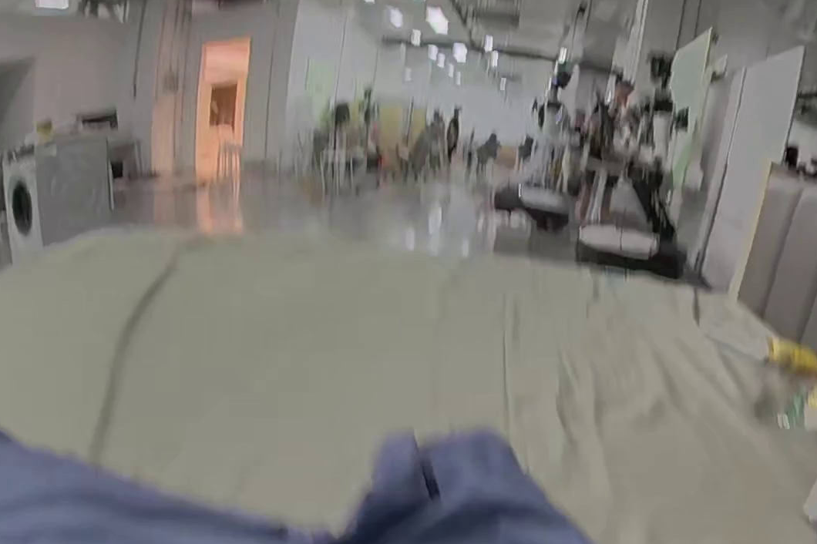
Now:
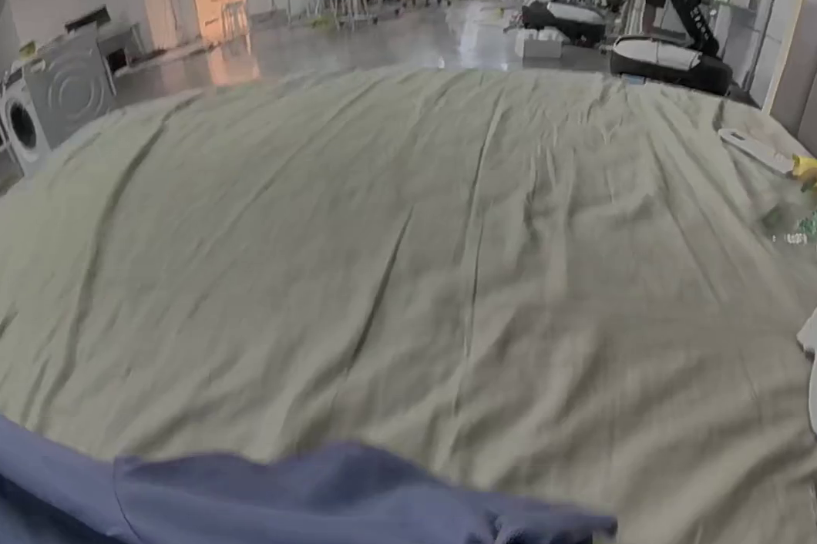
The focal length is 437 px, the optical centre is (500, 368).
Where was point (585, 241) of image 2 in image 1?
[615, 442]
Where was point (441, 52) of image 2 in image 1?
[413, 229]
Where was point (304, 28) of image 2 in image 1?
[290, 184]
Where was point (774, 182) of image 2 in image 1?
[755, 369]
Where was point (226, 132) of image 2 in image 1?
[241, 288]
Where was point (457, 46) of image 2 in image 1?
[427, 224]
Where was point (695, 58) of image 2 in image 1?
[654, 244]
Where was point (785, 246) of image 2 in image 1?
[777, 430]
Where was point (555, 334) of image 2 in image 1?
[610, 533]
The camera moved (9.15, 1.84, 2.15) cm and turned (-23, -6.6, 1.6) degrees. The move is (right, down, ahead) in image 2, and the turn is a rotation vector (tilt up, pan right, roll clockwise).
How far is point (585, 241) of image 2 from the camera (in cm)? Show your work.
Same point in image 1: (615, 442)
Lens distortion: small
Without the rotation = (615, 442) rotated by (23, 6.6, -1.6) degrees = (673, 259)
Disparity in x = 673 - 585 = 88 px
Pixels from centre = 673 - 500 = 173 px
Depth = (focal length · move right - pixels from centre · move ahead) / disparity = (437 · 9.15 - 173 · 2.15) / 88 = (3998.55 - 371.95) / 88 = 3626.6 / 88 = 41.2 cm
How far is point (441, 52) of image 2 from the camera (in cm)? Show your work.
Same point in image 1: (413, 229)
Lens distortion: too large to triangulate
Depth by eye ≈ 294.4 cm
